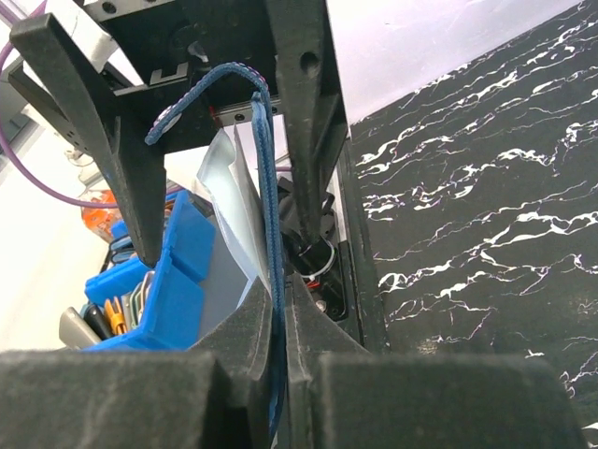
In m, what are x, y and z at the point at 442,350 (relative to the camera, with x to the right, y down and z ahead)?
(0.147, 0.129, 0.419)

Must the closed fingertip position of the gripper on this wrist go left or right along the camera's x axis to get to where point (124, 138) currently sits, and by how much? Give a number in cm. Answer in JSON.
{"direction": "left", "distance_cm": 7.5}

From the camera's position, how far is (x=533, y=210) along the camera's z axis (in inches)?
18.17

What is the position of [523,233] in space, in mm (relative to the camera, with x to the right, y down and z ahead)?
(247, 10, 451)

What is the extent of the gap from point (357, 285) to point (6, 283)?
2175 millimetres

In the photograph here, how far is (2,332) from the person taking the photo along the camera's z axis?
1.896 metres

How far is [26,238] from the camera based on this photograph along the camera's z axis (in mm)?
2196

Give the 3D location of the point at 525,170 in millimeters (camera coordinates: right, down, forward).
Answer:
(276, -65, 500)

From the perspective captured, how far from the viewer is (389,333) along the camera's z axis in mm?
464

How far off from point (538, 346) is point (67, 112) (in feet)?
1.353

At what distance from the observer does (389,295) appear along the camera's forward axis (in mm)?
496

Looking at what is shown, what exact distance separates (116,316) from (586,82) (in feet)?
2.454

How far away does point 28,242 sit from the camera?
7.205 feet

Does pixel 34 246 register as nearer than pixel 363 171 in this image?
No

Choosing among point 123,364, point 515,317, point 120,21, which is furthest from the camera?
point 515,317

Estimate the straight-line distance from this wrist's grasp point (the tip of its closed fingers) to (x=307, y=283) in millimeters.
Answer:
418

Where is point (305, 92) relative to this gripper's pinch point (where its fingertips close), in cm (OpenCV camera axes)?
(1.5, -7.5, 2.3)

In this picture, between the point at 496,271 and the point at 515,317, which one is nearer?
the point at 515,317

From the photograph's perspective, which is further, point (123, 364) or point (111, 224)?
point (111, 224)

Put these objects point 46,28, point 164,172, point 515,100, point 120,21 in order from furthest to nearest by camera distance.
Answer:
point 515,100 > point 164,172 > point 120,21 > point 46,28

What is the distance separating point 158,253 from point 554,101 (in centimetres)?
55.5

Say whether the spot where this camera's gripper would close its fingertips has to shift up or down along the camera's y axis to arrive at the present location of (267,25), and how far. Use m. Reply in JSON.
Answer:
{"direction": "up", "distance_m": 0.108}

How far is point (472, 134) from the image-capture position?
0.587 meters

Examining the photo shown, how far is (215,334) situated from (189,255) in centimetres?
63.4

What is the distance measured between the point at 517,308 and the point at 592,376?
0.275 feet

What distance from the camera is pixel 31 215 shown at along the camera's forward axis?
7.462 feet

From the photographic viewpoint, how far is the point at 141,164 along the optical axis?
21.3 cm
